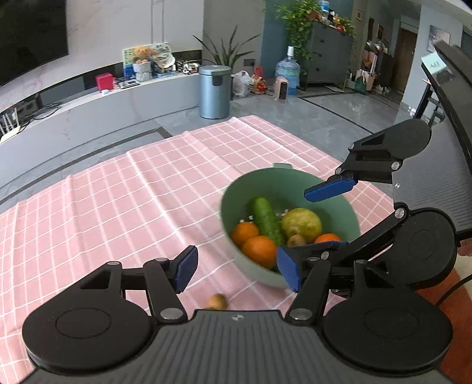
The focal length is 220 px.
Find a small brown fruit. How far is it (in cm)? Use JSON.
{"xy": [217, 301], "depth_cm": 24.7}
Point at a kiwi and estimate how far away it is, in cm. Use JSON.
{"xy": [296, 239], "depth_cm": 27.5}
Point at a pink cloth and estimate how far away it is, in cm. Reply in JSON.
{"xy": [133, 201], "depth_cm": 39.1}
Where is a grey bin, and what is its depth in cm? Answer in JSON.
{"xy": [214, 92], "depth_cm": 146.4}
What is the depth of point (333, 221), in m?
0.326
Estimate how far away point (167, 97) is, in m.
1.565
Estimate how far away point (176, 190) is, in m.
0.420
